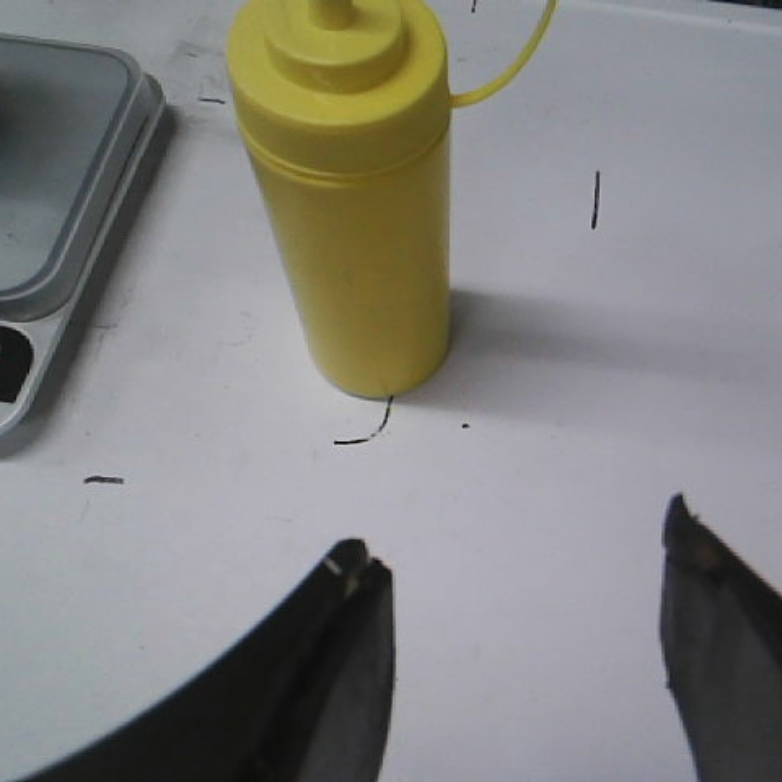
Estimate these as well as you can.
The in-plane displacement between the gripper axis and the scale at x=75, y=109 amounts to 20.1 cm left and 5.3 cm up.
For the jaws to point directly at the bottle at x=342, y=98, the camera frame direction is up.
In the pointing direction, the distance still to close between the jaws and the bottle at x=342, y=98 is 12.8 cm.
The left/right displacement of the bottle at x=342, y=98 relative to the tool tip is 4.7 cm left.
